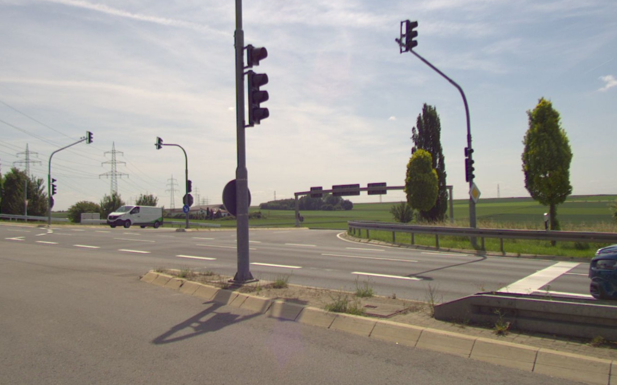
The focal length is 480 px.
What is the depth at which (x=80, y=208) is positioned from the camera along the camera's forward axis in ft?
243

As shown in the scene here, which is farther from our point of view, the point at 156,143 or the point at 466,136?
the point at 156,143

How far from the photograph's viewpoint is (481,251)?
1776 centimetres

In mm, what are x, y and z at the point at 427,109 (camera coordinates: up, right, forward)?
(7351, 10536, 44788)

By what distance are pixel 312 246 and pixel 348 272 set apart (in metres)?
9.53

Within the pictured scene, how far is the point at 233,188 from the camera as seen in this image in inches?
304

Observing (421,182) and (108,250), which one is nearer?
(108,250)

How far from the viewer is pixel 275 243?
22.1 m

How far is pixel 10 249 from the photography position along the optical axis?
15663 mm

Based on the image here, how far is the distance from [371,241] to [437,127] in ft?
80.7

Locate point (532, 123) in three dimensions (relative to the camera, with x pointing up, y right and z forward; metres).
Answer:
(2.82, 9.29, 21.32)

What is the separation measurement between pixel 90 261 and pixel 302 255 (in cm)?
626

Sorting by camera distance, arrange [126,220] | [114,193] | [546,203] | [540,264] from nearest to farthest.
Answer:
1. [540,264]
2. [546,203]
3. [126,220]
4. [114,193]

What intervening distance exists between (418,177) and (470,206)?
51.7ft

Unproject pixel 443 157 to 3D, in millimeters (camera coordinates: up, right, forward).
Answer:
(3026, 11859, 44328)

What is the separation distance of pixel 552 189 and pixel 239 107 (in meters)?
16.9

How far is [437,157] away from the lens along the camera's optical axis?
4475cm

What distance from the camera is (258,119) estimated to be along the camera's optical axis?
760cm

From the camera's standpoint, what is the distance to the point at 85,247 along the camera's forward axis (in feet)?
56.9

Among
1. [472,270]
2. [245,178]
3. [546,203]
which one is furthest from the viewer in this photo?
[546,203]

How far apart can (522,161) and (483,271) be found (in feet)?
37.4

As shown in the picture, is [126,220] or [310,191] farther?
[310,191]

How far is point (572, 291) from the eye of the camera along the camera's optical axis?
9.15 metres
